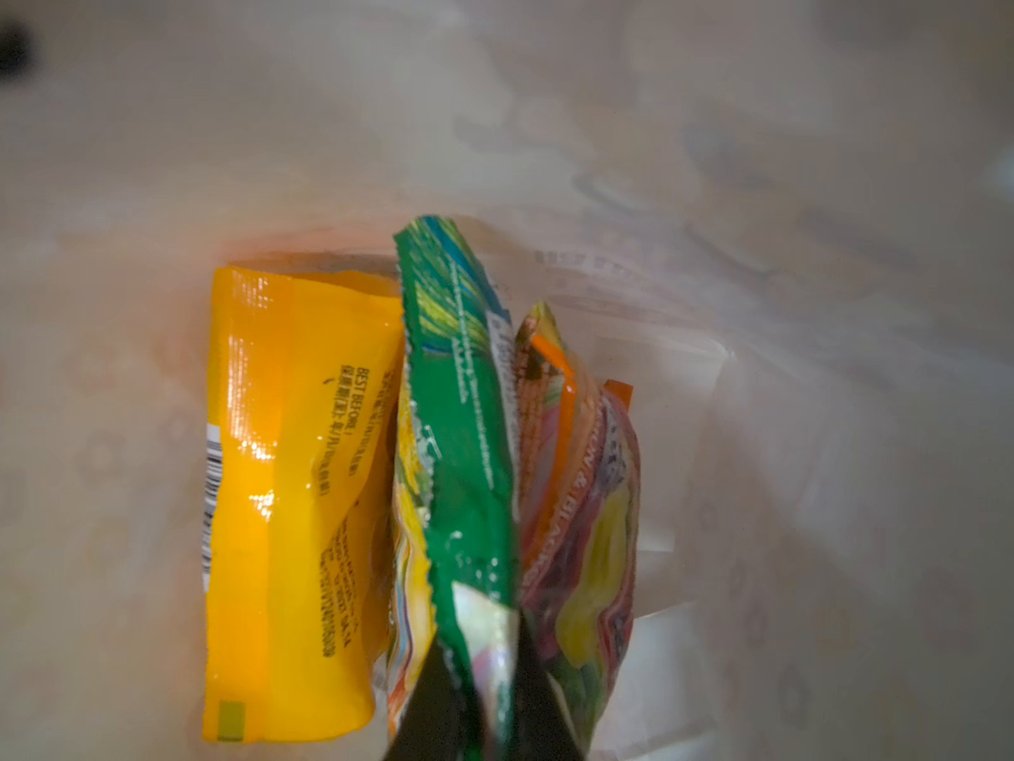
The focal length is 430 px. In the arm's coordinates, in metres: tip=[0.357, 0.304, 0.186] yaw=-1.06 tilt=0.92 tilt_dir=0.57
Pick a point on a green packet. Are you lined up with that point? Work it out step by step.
Green packet: pixel (455, 463)
Going straight down, the gripper lands at: (478, 621)
Offset right in the picture ≈ -0.002 m
Offset up in the picture ≈ 0.024 m
Picture right, in the arm's axes = (cos(yaw), sin(yaw)) = (cos(-1.06), sin(-1.06)) = (0.489, -0.872)
Picture up, in the arm's axes = (-sin(yaw), cos(yaw)) = (0.872, 0.489)
Move = offset right * picture right + offset up * picture up = -0.002 * (0.489, -0.872) + 0.024 * (0.872, 0.489) = (0.020, 0.013) m
Target = tip + move = (0.357, 0.304) + (0.020, 0.013) = (0.377, 0.317) m
Distance to move = sqrt(0.020^2 + 0.013^2) = 0.024 m
Lined up (within 0.02 m)? 0.024 >= 0.02, so no
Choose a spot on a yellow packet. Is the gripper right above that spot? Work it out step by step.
Yellow packet: pixel (308, 334)
Going straight down, the gripper lands at: (478, 621)
Offset right in the picture ≈ -0.047 m
Offset up in the picture ≈ 0.065 m
Picture right, in the arm's axes = (cos(yaw), sin(yaw)) = (cos(-1.06), sin(-1.06)) = (0.489, -0.872)
Picture up, in the arm's axes = (-sin(yaw), cos(yaw)) = (0.872, 0.489)
Move = offset right * picture right + offset up * picture up = -0.047 * (0.489, -0.872) + 0.065 * (0.872, 0.489) = (0.034, 0.073) m
Target = tip + move = (0.357, 0.304) + (0.034, 0.073) = (0.391, 0.377) m
Distance to move = sqrt(0.034^2 + 0.073^2) = 0.081 m
Lined up (within 0.02 m)? 0.081 >= 0.02, so no
